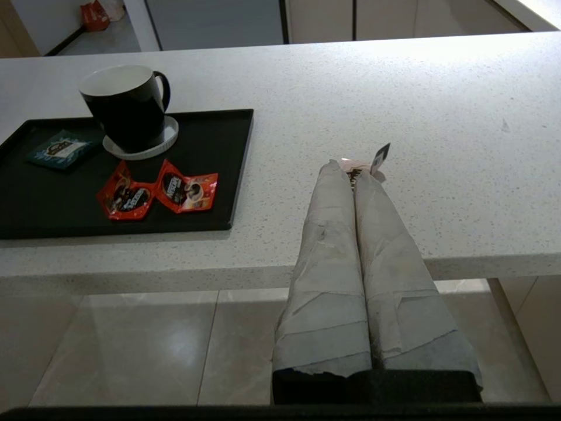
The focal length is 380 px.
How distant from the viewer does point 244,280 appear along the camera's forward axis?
1.263ft

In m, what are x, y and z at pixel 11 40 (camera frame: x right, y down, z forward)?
(-1.830, -1.162, 2.765)

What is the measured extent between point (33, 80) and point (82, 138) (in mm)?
301

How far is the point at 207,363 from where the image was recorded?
4.067ft

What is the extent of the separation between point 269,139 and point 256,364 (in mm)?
900

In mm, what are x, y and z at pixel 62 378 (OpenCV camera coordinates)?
(-695, 537, 1272)

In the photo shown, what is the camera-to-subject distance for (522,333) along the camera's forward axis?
45.20 inches

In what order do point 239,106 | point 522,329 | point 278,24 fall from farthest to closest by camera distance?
point 278,24 > point 522,329 > point 239,106

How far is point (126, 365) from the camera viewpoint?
1.269 meters

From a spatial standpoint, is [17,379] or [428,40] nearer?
[428,40]

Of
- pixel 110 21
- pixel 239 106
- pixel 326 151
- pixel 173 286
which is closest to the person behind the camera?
pixel 173 286

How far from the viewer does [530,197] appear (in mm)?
400

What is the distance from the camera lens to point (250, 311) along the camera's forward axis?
1341 millimetres

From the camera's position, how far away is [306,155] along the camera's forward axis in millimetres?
502

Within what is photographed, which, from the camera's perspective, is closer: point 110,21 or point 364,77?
point 364,77

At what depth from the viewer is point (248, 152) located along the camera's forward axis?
0.523 m

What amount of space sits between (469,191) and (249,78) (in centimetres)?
45.0

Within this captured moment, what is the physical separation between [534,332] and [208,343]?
102.2 centimetres

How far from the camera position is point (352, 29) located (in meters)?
1.866

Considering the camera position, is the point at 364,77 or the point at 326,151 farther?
the point at 364,77

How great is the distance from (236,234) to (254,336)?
3.135 feet

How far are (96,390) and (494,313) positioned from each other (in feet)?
4.312

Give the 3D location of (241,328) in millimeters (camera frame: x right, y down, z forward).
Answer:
(-130, 404, 1302)
